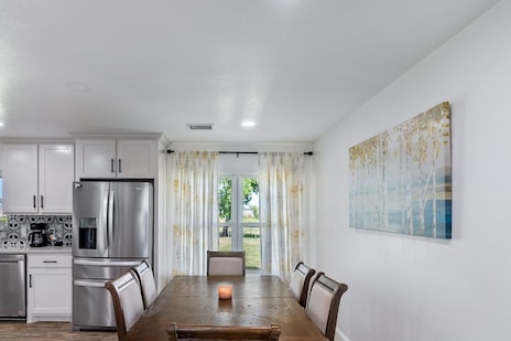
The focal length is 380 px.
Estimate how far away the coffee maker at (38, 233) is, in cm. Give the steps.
Opposite edges: (38, 222), (38, 247)
Actual span ≈ 33.2 cm
Apparent span = 247 - 222 = 25 px
Depth = focal length * actual span / apparent span = 380 * 33.2 / 25 = 504.6 cm
